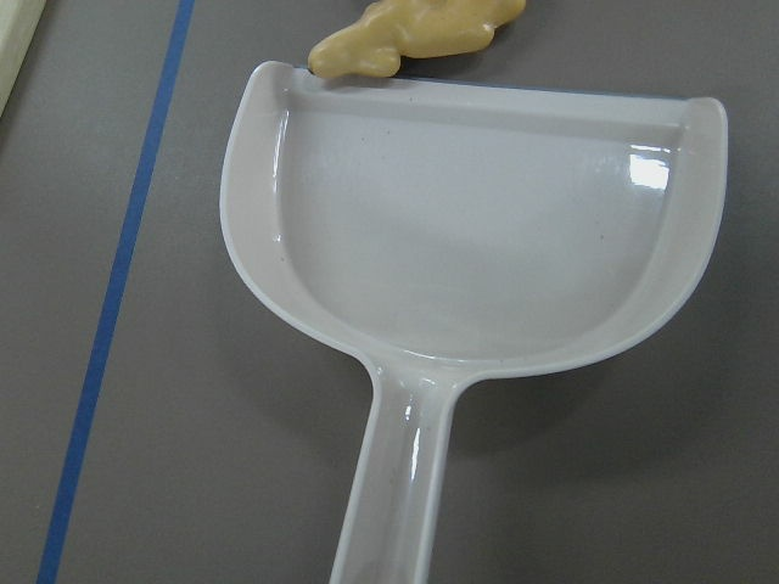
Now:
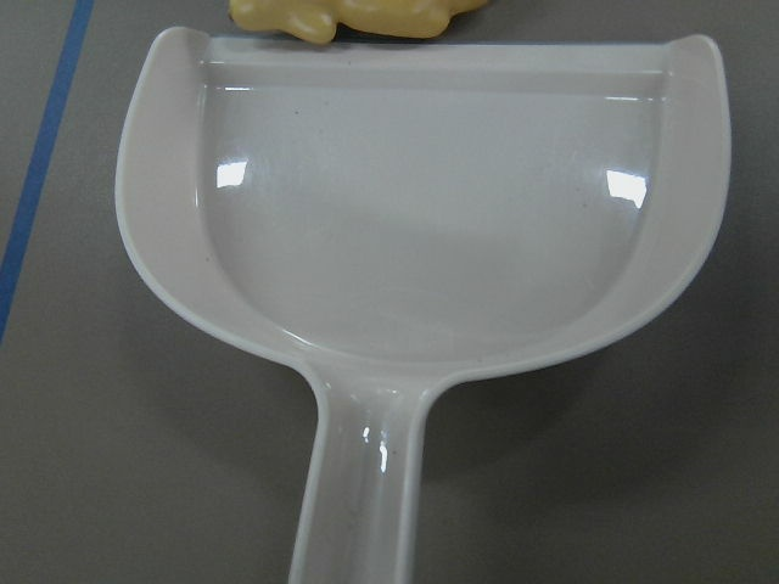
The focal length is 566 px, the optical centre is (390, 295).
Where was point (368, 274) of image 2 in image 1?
[415, 282]
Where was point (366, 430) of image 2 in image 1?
[408, 410]
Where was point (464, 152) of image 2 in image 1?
[503, 184]
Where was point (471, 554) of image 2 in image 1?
[486, 518]
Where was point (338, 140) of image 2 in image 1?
[396, 166]
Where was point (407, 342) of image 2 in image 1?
[444, 342]
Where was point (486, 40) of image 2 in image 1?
[528, 86]
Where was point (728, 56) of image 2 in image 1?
[739, 114]
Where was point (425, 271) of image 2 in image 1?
[463, 284]
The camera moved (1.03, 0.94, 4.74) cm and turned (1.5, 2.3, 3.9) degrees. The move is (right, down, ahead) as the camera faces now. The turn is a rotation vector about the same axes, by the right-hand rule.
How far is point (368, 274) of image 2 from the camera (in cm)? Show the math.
In image 1: (415, 282)
Lens distortion: small
Corrected for the turn = (415, 282) rotated by (-1.5, -2.3, -3.9) degrees = (392, 296)
Parallax in x = 392 − 368 = 24 px
Pixels from centre = 392 − 390 = 2 px
Depth = (focal length × move right − pixels from centre × move ahead) ÷ parallax = (566 × 1.03 − 2 × 4.74) ÷ 24 = (582.98 − 9.48) ÷ 24 = 573.5 ÷ 24 = 23.9 cm
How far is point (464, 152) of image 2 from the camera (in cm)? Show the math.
In image 1: (503, 184)
Lens distortion: small
Corrected for the turn = (503, 184) rotated by (-1.5, -2.3, -3.9) degrees = (472, 193)
Parallax in y = 193 − 152 = 41 px
Pixels from centre = 193 − 295 = -102 px
Depth = (focal length × move down − pixels from centre × move ahead) ÷ parallax = (566 × 0.94 − (-102) × 4.74) ÷ 41 = (532.04 − (-483.48)) ÷ 41 = 1015.52 ÷ 41 = 24.8 cm
